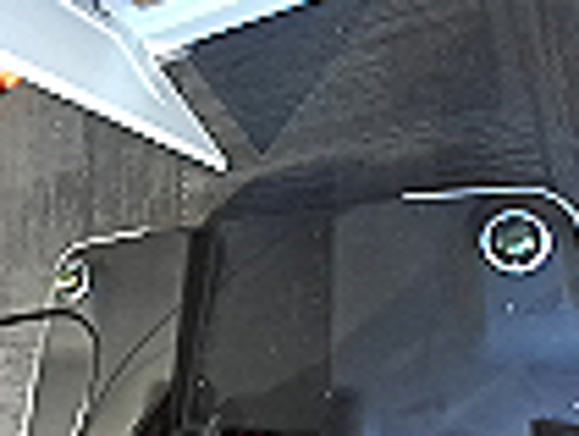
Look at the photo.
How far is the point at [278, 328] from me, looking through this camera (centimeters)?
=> Roughly 54.5 centimeters.
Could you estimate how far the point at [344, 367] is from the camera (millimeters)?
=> Roughly 466 millimeters.
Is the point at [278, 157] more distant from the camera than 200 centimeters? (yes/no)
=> No.
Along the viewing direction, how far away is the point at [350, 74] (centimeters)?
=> Roughly 83.6 centimeters.
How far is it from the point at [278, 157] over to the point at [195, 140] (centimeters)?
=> Roughly 16.4 centimeters.
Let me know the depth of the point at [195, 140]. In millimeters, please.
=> Roughly 772 millimeters.
